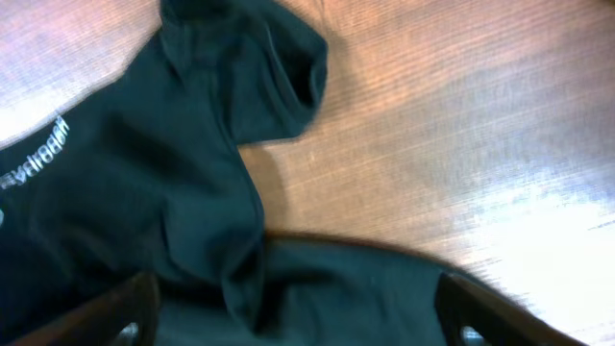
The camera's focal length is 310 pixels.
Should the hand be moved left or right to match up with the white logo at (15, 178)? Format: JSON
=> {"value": "left"}
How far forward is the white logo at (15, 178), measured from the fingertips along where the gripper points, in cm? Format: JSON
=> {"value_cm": 12.9}
